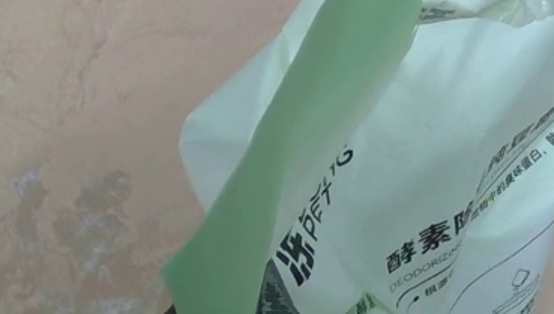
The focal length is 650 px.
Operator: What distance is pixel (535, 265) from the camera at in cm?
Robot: 26.3
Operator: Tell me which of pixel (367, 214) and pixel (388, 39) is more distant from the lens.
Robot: pixel (367, 214)
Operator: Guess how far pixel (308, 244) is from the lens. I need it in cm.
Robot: 17.7
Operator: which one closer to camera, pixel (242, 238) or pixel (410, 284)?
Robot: pixel (242, 238)
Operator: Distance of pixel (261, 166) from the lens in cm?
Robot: 9.7
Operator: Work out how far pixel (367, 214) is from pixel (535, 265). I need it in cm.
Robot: 10.6
